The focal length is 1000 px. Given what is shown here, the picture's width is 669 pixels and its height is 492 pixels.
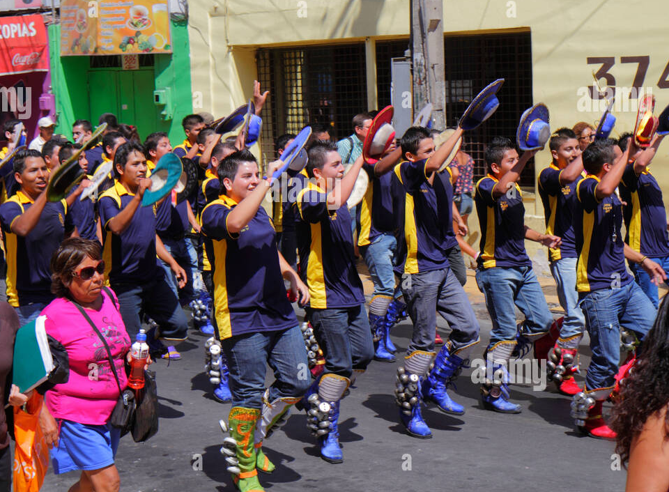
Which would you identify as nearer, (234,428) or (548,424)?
(234,428)

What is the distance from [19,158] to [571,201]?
3.96 metres

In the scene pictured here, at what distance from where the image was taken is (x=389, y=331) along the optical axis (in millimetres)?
9032

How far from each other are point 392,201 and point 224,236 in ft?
12.0

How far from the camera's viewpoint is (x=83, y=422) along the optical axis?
14.7 ft

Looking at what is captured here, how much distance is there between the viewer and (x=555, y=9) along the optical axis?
1182 cm

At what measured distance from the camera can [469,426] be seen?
679cm

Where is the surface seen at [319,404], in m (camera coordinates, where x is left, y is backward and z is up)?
(0.09, -6.02, -0.95)

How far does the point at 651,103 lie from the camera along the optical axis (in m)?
7.53

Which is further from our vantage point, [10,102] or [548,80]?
[10,102]

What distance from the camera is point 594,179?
660cm

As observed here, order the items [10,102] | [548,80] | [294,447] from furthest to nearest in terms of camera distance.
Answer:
1. [10,102]
2. [548,80]
3. [294,447]

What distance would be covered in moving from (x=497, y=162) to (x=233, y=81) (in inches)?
318

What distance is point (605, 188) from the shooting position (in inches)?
246

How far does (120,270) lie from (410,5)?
5376mm

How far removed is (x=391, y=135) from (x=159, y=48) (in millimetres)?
9306

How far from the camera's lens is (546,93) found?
39.3ft

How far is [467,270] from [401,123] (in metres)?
3.05

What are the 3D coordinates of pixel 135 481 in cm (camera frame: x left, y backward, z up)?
(116, -581, -137)

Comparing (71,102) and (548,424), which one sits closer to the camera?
(548,424)

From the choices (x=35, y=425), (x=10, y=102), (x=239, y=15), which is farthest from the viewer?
(x=10, y=102)

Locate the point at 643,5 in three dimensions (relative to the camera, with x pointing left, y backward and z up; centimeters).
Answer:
(-346, -1124, 269)

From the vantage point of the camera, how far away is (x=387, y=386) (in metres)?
7.84
